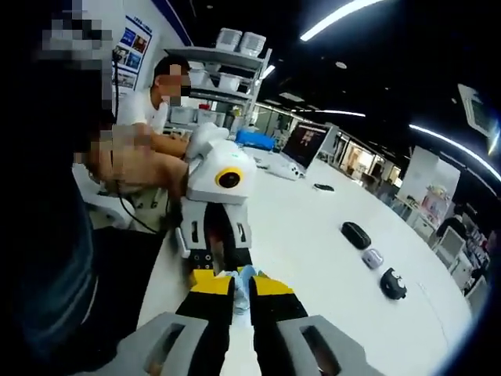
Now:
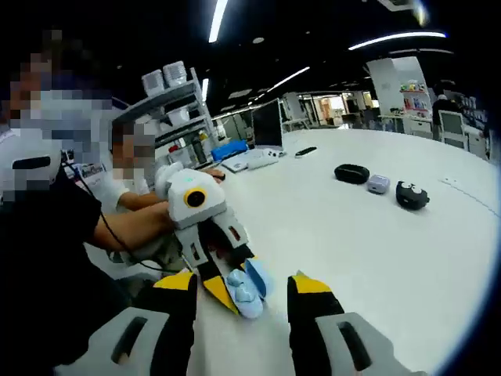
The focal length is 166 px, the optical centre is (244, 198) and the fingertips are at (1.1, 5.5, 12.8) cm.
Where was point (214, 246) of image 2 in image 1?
[211, 232]
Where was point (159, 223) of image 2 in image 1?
[160, 175]
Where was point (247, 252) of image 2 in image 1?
[247, 258]
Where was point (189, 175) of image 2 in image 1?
[234, 150]
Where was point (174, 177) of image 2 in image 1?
[219, 143]
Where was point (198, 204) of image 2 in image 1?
[227, 186]
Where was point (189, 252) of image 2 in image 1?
[187, 228]
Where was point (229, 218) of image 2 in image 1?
[241, 214]
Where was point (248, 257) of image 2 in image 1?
[248, 263]
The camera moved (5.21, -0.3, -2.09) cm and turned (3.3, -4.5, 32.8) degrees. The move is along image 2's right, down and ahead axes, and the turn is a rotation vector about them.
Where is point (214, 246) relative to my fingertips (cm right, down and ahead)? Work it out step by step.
Match in image 1: (211, 232)
Lens distortion: small
Corrected for the turn = (211, 232) rotated by (-3.3, 4.5, -32.8) degrees = (250, 250)
Parallax in x = 250 - 214 = 36 px
Pixels from centre = 250 - 244 = 6 px
Depth = (focal length × move right - pixels from centre × move ahead) / parallax = (166 × 5.21 - 6 × (-2.09)) / 36 = (864.86 - (-12.54)) / 36 = 877.4 / 36 = 24.4 cm
Right of the camera ≈ -4.6 cm
Down from the camera ≈ 7.3 cm
Offset = (right, down, depth) - fingertips = (-4.6, 7.3, 24.4) - (1.1, 5.5, 12.8) = (-5.7, 1.8, 11.6) cm
Between the fingers? no
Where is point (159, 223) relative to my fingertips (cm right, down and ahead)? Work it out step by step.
Match in image 1: (160, 175)
Lens distortion: too large to triangulate
Estimated depth ≈ 29.4 cm
Right of the camera ≈ -16.8 cm
Down from the camera ≈ 4.9 cm
Offset = (right, down, depth) - fingertips = (-16.8, 4.9, 29.4) - (1.1, 5.5, 12.8) = (-17.9, -0.6, 16.6) cm
Between the fingers? no
